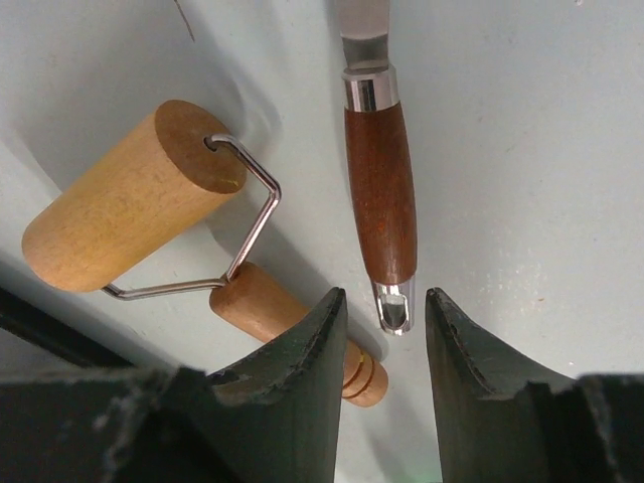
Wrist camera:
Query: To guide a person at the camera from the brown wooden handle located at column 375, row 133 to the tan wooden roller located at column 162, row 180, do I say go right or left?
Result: left
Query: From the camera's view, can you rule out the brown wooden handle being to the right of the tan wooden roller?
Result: no
